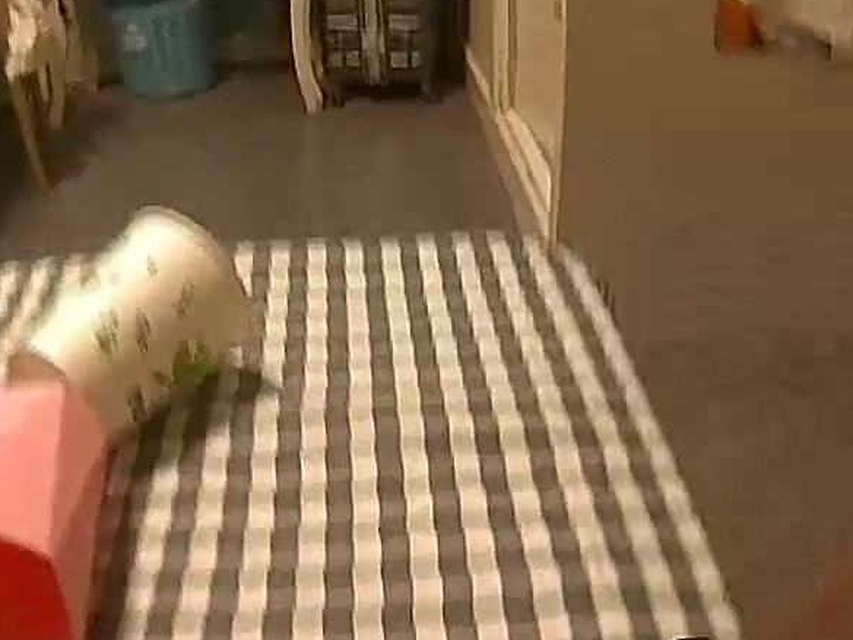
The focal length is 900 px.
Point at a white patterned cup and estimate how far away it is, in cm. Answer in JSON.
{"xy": [157, 311], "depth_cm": 34.2}
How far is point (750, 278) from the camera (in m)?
1.21
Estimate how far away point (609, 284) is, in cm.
122.6
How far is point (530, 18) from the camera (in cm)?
153.2
